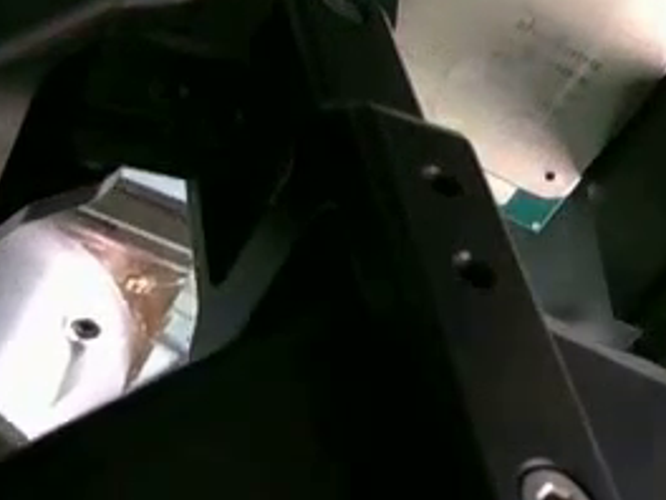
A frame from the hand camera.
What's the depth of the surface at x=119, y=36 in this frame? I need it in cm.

10.3 centimeters

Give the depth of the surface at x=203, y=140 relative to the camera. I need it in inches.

4.4 inches

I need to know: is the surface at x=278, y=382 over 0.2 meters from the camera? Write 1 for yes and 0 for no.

0

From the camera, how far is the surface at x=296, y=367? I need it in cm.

7.9 centimeters

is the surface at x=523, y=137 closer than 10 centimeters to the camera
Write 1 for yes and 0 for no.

0

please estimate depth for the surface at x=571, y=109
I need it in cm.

15.1 centimeters

